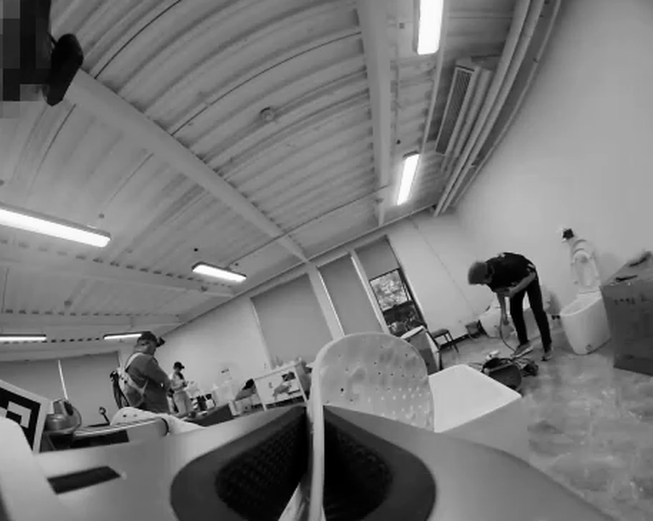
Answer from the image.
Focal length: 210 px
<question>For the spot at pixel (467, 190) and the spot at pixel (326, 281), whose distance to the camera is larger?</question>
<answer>the spot at pixel (326, 281)</answer>
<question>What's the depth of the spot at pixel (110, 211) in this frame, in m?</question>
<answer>1.57 meters</answer>
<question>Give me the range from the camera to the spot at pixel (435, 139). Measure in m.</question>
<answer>2.75 meters</answer>
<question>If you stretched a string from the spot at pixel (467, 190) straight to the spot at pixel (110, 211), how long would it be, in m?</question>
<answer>5.18 meters</answer>
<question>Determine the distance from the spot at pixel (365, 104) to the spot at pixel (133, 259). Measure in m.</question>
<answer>3.32 meters</answer>
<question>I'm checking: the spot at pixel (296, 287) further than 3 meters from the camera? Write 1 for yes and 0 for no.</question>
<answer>1</answer>
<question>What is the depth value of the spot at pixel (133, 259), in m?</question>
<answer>2.31 meters</answer>
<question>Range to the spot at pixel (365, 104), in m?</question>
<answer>1.95 meters</answer>
